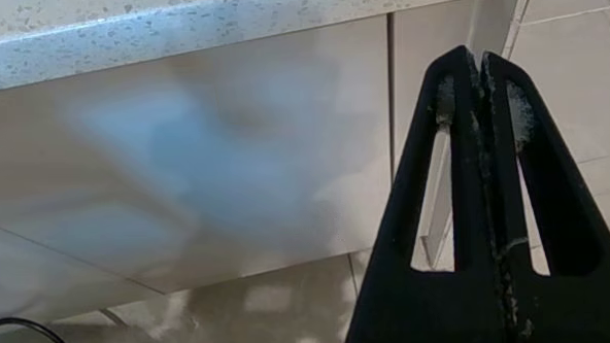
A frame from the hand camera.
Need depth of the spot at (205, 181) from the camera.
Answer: About 59.8 cm.
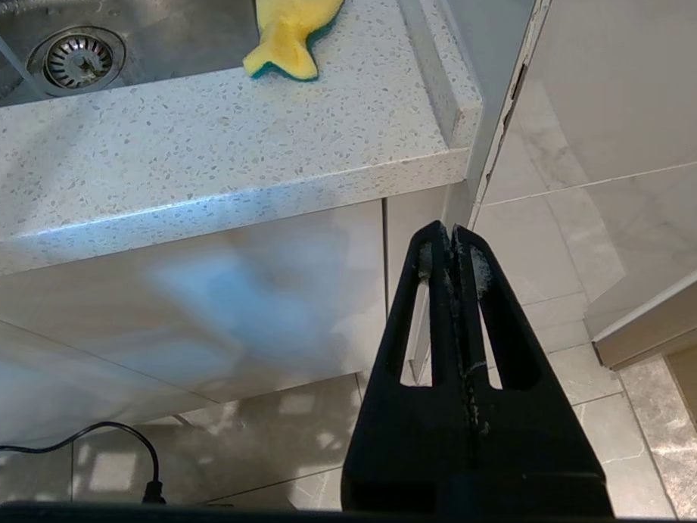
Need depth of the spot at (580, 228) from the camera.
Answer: About 41.1 cm.
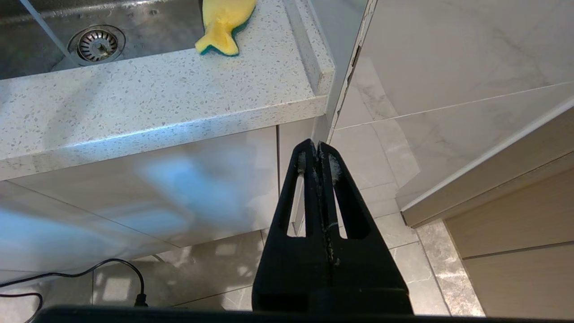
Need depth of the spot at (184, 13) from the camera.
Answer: About 63.9 cm.
